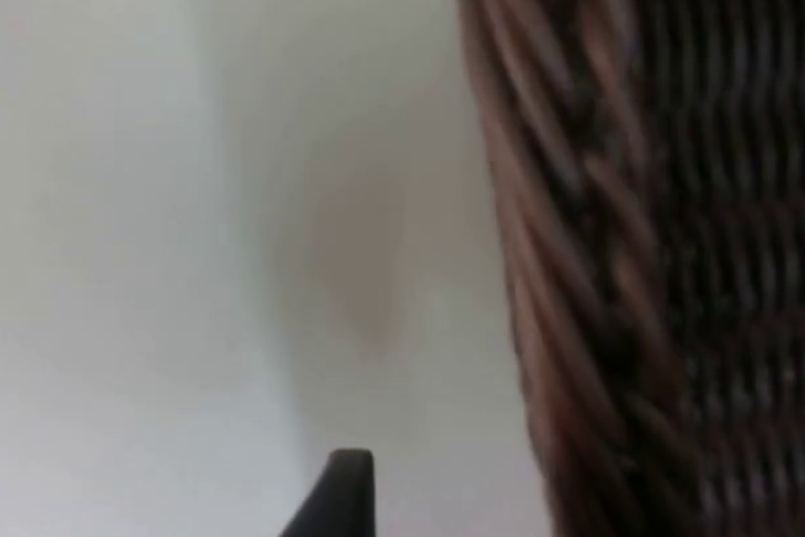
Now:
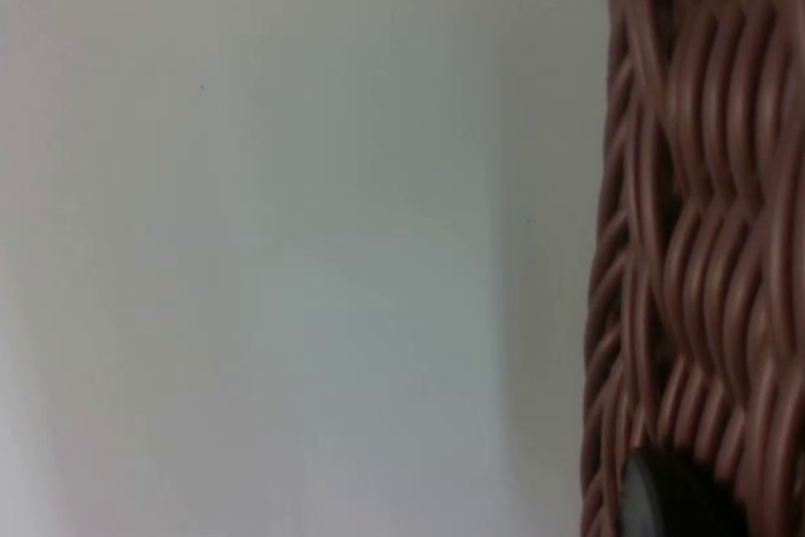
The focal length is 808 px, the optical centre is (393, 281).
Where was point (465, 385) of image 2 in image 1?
out of view
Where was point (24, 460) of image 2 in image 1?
out of view
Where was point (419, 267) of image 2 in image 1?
out of view
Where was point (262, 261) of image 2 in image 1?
out of view
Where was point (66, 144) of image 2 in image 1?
out of view
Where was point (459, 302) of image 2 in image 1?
out of view
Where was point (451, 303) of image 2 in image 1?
out of view
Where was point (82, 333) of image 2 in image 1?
out of view
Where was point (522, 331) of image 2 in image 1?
out of view
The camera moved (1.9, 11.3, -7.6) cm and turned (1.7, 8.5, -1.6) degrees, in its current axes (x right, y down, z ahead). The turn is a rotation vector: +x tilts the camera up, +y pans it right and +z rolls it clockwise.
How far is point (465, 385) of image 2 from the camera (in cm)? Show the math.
In image 1: out of view, so can't triangulate
Estimated depth ≈ 28.5 cm
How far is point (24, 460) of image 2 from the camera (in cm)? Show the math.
In image 1: out of view, so can't triangulate
Estimated depth ≈ 22.8 cm
